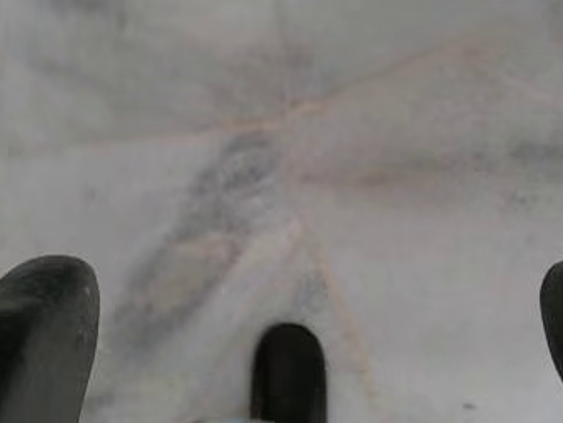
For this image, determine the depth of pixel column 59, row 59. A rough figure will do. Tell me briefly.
74cm, roughly.
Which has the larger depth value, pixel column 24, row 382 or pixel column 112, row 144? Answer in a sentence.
That would be pixel column 112, row 144.
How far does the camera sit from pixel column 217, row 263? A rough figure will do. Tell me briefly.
70cm or so.
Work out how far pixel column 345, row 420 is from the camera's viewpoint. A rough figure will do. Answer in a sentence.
Pixel column 345, row 420 sits about 67cm away.
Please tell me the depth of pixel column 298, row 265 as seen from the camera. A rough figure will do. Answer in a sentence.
I'd say 69cm.
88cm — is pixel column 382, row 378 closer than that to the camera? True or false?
true
